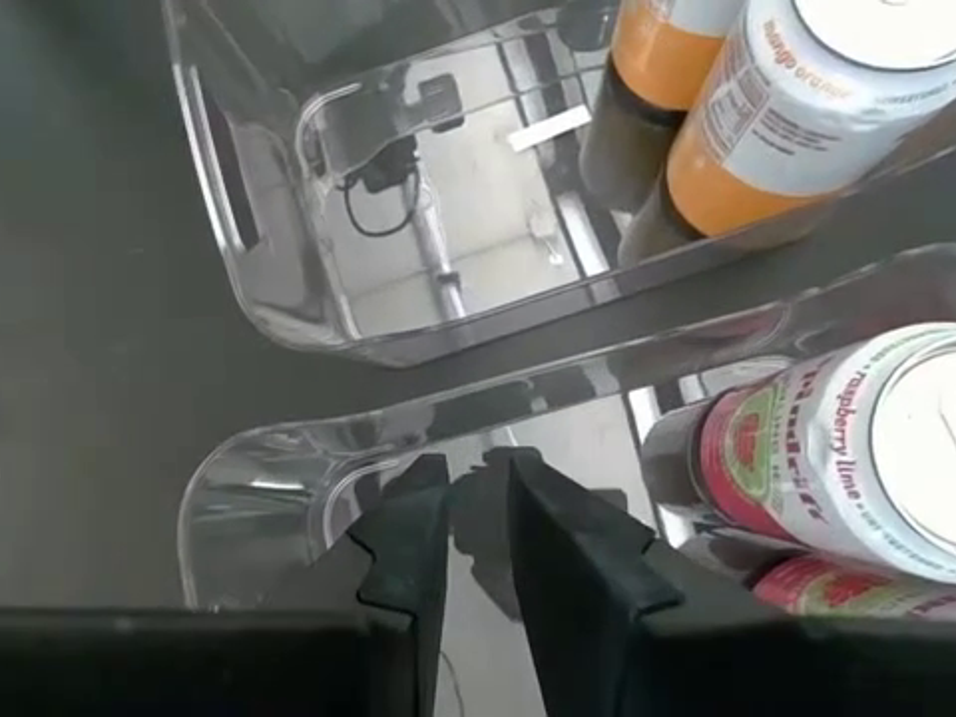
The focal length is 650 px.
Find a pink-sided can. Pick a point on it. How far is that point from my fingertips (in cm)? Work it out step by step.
Where the fingertips would meet: pixel (479, 473), depth ≈ 10.9 cm
Pink-sided can: pixel (873, 459), depth ≈ 15.2 cm
Forward = object depth - fingertip depth = 15.2 - 10.9 = 4.3 cm
Right of the fingertips ≈ 9.8 cm
Down from the fingertips ≈ 0.4 cm
Straight-line distance = √(forward² + right² + down²) = √(4.3² + 9.8² + 0.4²) = 10.7 cm
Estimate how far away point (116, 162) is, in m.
0.332
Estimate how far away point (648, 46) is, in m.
0.257
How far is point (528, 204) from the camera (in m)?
0.297
